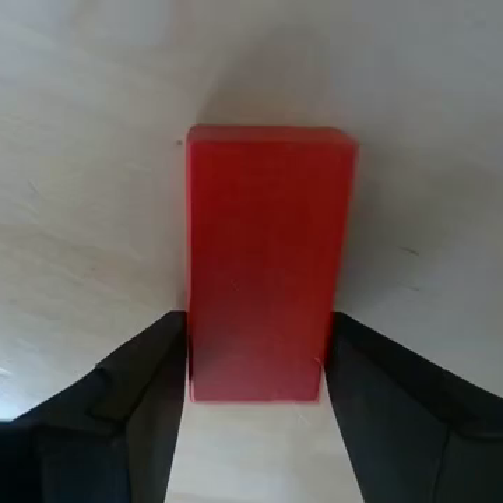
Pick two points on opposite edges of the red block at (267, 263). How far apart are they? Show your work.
True size ≈ 2.9 cm
Endpoints: (189, 263), (338, 263)
Apparent size = 338 - 189 = 149 px
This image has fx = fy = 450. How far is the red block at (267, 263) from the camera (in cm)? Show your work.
Distance = focal length * true size / apparent size = 450 * 2.9 / 149 = 8.8 cm
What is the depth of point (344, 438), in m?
0.09
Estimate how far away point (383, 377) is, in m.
0.08
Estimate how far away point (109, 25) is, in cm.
8.4
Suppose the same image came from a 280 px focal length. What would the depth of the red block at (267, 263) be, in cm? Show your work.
Distance = focal length * true size / apparent size = 280 * 2.9 / 149 = 5.4 cm
